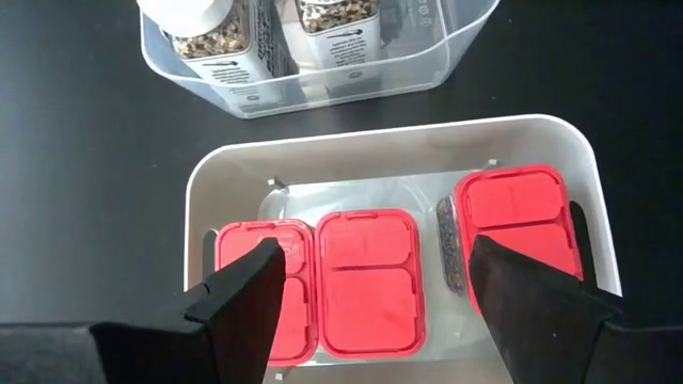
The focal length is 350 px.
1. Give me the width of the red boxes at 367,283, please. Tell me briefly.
About 4.6 cm across.
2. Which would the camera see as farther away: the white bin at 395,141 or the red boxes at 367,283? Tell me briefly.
Farther: the white bin
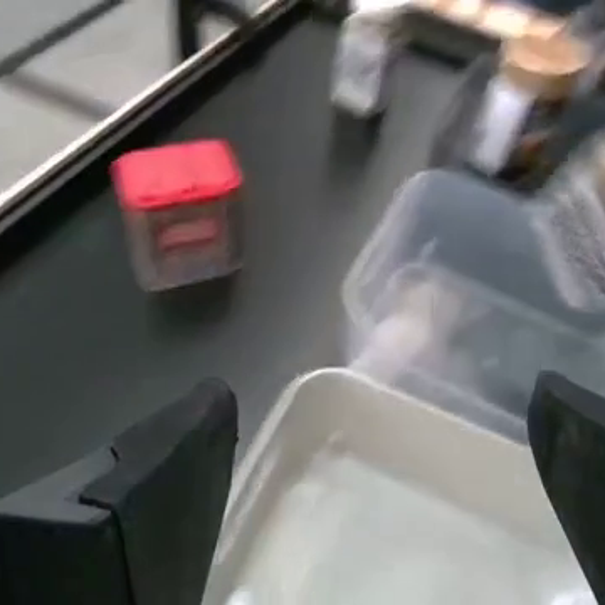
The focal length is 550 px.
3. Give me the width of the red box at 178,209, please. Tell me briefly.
About 7.2 cm across.
